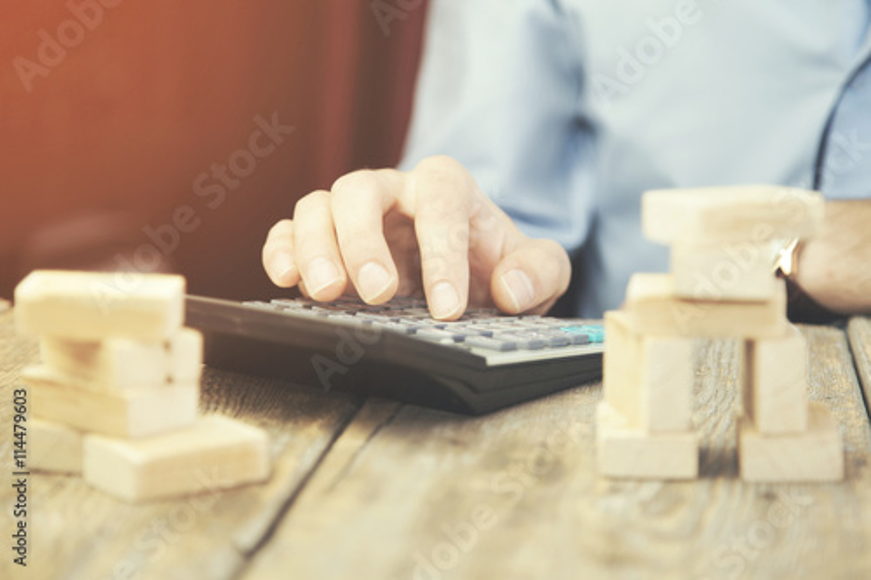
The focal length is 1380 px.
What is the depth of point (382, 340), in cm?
50.8
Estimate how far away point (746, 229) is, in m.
0.48
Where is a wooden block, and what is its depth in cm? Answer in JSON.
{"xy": [178, 460], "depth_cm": 46.5}
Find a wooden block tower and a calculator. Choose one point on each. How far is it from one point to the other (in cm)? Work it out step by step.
Wooden block tower: at (713, 309), depth ≈ 48.4 cm
Calculator: at (399, 349), depth ≈ 51.1 cm
Offset across the image ≈ 11.2 cm
Depth offset = 51.1 − 48.4 = 2.7 cm
Distance = √(offset across the image² + depth offset²) = √(11.2² + 2.7²) = 11.5 cm
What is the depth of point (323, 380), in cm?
57.4
